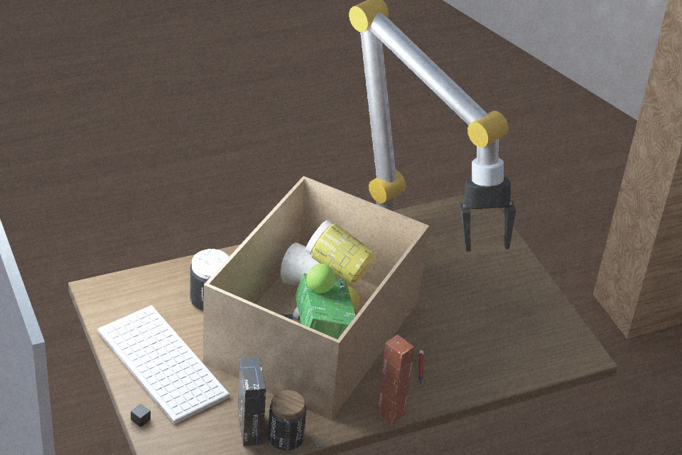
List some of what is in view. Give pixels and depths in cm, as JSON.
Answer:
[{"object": "box", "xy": [325, 308], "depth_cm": 289.8}]

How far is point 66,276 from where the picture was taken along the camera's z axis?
4488mm

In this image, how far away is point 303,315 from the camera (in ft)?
9.60

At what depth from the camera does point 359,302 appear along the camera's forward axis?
3068 millimetres

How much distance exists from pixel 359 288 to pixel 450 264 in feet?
0.74

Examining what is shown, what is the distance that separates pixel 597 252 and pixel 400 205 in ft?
2.20

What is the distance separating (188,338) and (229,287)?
0.17 metres

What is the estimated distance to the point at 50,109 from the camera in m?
5.12

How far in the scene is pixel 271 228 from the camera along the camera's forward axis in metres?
3.02

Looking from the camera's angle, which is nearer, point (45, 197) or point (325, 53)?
point (45, 197)

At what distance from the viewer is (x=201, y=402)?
2861 millimetres

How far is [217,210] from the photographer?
477.5 centimetres

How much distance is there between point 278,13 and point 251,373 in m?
3.17

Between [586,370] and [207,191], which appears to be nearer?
[586,370]

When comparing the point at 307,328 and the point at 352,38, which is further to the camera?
the point at 352,38

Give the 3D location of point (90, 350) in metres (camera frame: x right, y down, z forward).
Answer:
(-0.739, 0.364, 4.257)

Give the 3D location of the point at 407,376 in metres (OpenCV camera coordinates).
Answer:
(0.129, 0.289, 2.805)

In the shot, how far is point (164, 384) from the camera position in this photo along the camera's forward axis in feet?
9.47
